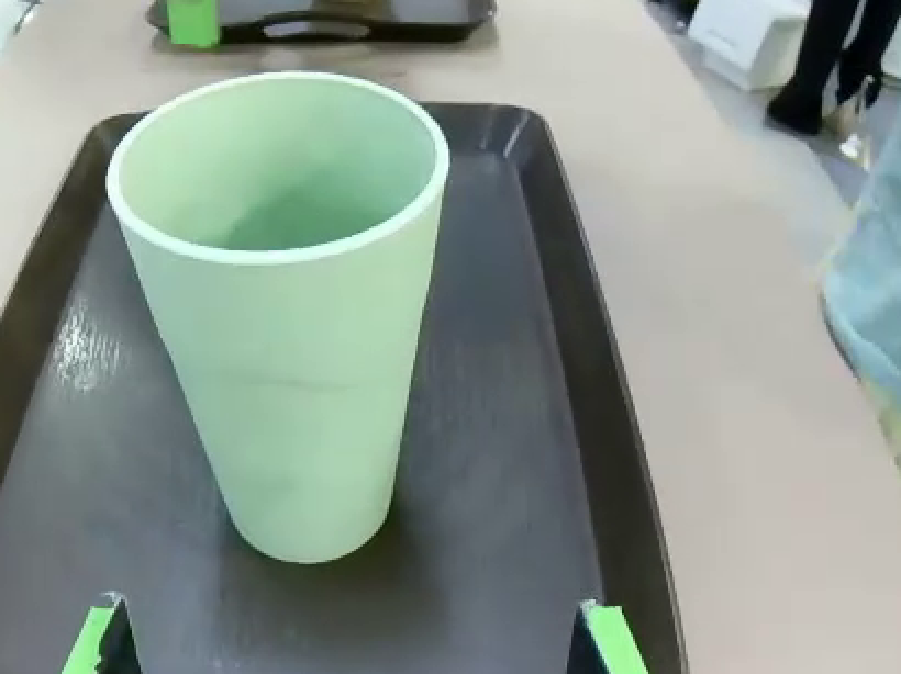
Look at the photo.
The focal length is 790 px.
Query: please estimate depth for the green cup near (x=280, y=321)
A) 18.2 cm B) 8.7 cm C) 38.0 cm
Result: A
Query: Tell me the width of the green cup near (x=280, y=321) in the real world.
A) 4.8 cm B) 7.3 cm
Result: B
